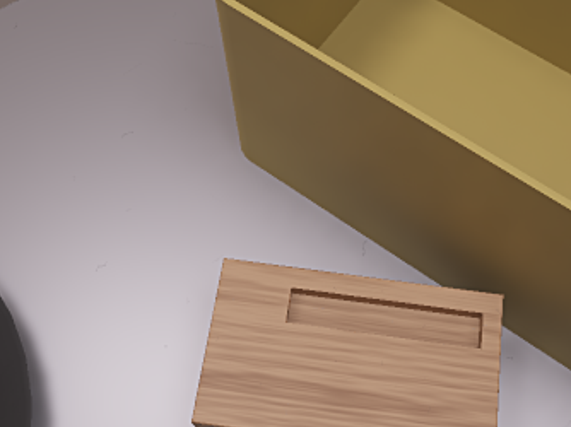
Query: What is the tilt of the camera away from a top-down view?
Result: 24°
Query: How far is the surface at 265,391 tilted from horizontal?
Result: 0°
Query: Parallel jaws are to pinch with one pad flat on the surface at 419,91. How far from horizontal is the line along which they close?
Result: 90°
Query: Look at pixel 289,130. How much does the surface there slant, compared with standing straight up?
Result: 0°
